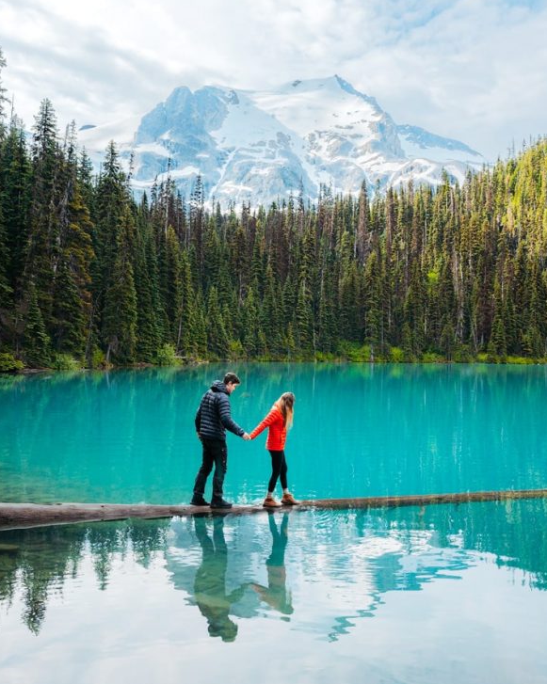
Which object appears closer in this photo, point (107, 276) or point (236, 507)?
point (236, 507)

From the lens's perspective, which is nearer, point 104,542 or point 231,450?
point 104,542

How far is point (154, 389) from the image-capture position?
143ft

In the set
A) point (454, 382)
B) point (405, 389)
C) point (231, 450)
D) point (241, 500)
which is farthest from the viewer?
point (454, 382)

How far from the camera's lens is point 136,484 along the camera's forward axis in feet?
51.4

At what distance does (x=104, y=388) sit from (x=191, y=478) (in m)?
28.2

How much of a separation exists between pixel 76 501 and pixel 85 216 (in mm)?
50189

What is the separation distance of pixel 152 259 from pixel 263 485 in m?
61.4

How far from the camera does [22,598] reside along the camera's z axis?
7.46 meters

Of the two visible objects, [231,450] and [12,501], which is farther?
[231,450]

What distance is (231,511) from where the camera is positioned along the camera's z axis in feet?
38.0

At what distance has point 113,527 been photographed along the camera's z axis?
36.2ft

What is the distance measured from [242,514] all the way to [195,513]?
0.98 meters

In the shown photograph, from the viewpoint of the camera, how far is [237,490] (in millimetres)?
15451

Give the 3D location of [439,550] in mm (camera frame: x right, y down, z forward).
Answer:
(2754, 3487, 10847)

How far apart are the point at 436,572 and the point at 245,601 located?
324 centimetres

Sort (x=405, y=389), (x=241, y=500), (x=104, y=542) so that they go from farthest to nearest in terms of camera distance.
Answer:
1. (x=405, y=389)
2. (x=241, y=500)
3. (x=104, y=542)

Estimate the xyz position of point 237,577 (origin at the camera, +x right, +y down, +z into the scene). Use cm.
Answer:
(-50, 324, 881)

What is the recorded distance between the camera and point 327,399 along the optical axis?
42.9 meters

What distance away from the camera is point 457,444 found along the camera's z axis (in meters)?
25.4

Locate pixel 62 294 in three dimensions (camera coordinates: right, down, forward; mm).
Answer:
(-18511, -4121, 55297)

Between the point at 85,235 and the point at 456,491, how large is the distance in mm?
48813

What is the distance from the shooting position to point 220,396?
37.3 feet
